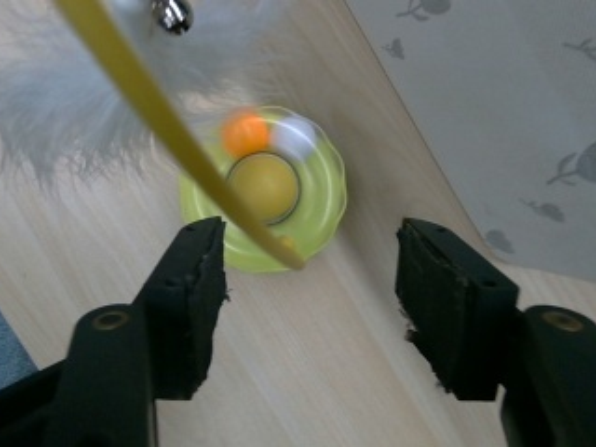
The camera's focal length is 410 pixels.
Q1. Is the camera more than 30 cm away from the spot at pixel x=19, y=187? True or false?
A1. False.

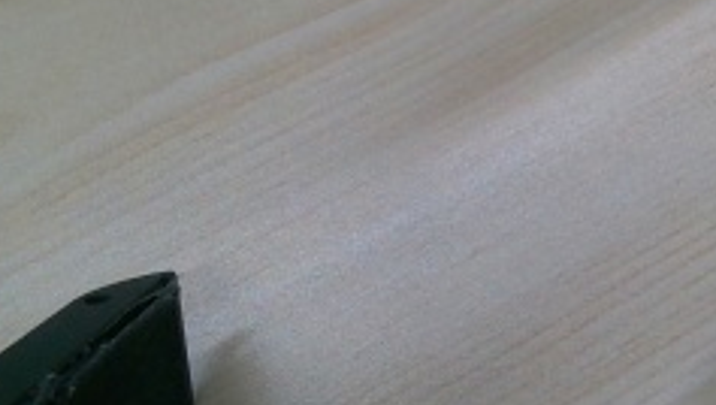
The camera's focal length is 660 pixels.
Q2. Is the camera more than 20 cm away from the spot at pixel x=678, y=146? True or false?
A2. False.

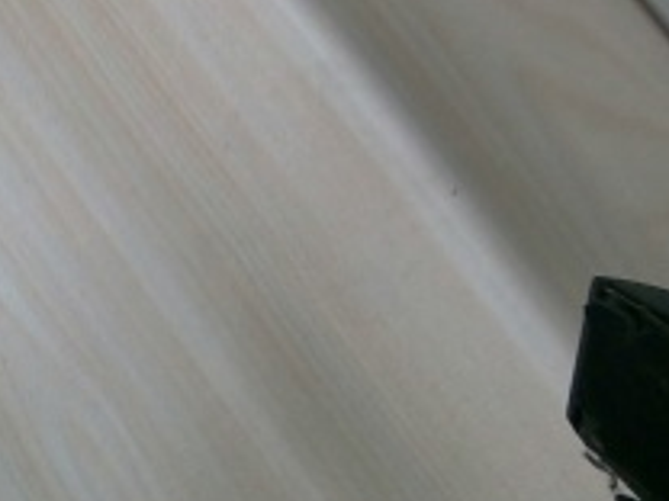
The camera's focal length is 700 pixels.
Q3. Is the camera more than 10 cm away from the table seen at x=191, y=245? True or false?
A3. True.

